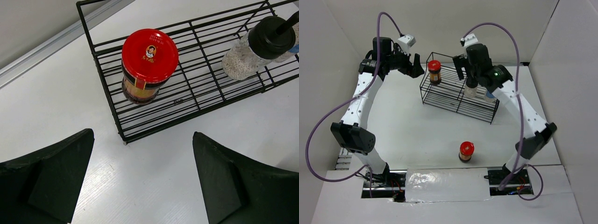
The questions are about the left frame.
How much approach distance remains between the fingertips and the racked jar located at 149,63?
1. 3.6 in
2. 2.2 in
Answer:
1
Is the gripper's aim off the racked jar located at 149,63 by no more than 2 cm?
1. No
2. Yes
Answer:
2
